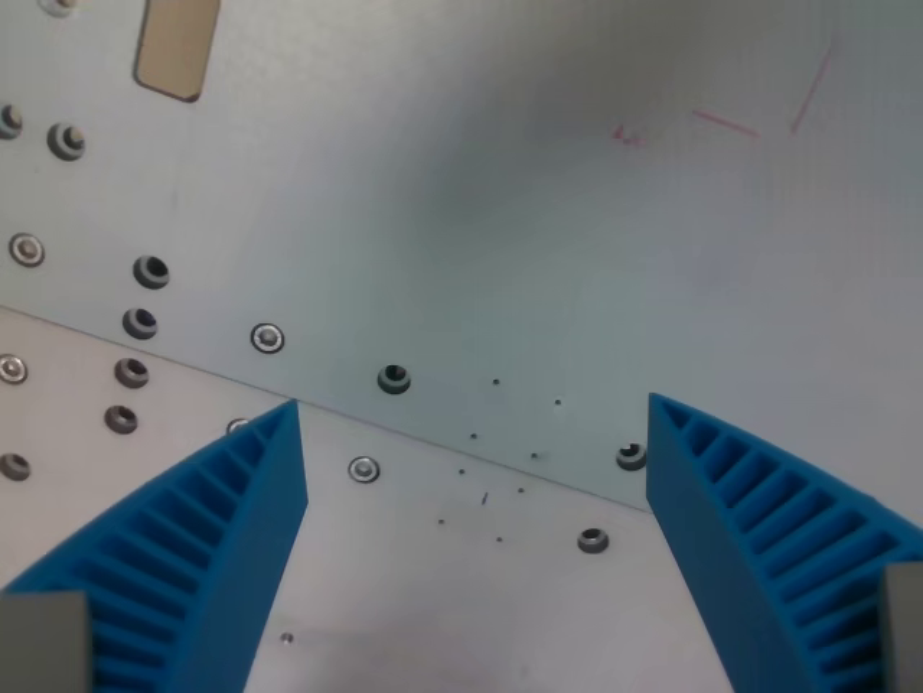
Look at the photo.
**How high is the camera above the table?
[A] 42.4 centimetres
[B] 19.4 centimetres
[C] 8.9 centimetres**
A

